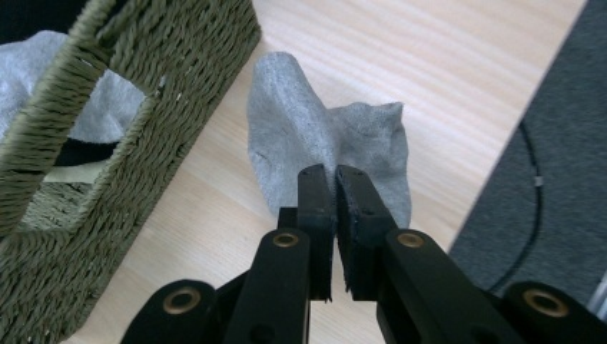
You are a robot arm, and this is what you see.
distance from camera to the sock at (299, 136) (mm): 130
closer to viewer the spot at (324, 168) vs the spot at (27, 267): spot at (324, 168)
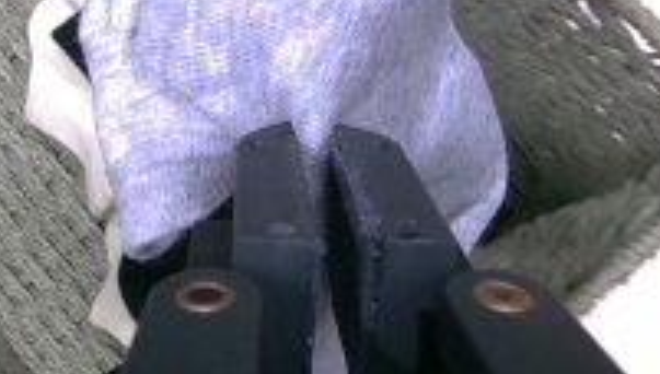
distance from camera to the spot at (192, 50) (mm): 120
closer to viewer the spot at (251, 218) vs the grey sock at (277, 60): spot at (251, 218)
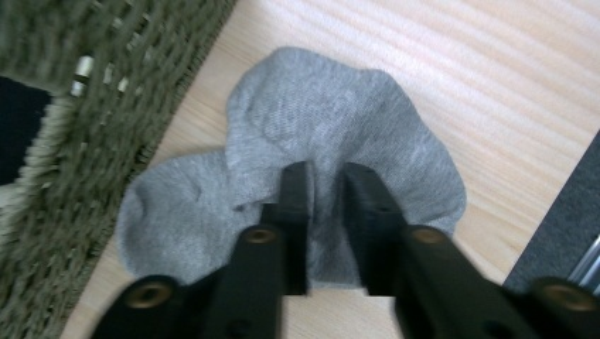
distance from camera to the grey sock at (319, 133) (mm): 107
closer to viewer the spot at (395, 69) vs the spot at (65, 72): spot at (65, 72)
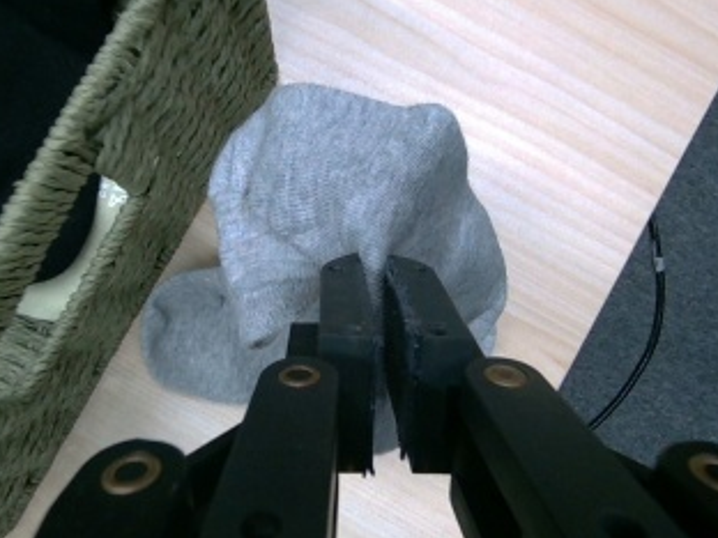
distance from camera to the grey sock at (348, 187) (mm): 96
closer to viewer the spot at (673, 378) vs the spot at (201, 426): spot at (201, 426)
